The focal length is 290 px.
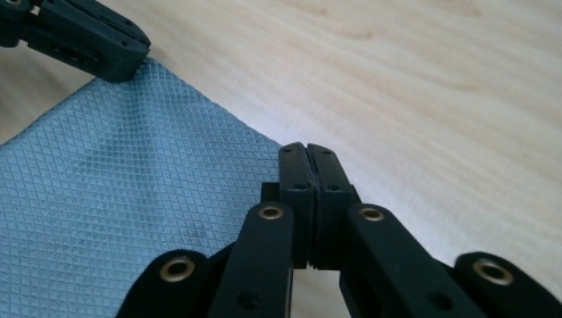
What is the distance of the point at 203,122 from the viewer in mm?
127

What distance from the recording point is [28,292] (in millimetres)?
92

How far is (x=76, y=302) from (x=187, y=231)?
3.9 cm

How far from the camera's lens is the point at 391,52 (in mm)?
169

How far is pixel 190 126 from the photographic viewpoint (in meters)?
0.126

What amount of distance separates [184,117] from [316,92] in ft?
0.228

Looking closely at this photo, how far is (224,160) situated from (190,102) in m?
0.037

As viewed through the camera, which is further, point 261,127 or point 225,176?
point 261,127

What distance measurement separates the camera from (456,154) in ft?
0.462

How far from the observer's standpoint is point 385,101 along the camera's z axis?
153mm

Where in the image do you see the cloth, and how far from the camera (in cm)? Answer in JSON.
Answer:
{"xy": [119, 192], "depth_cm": 11.0}

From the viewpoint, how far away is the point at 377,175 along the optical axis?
0.443ft

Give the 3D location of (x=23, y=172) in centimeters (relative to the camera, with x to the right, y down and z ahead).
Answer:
(-9.8, 0.5, 10.9)

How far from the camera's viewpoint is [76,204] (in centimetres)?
10.5

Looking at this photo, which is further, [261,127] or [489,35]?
[489,35]

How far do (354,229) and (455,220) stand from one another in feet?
0.279

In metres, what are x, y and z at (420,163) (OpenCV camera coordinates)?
(0.067, 0.002, 0.138)

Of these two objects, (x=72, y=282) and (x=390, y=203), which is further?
(x=390, y=203)
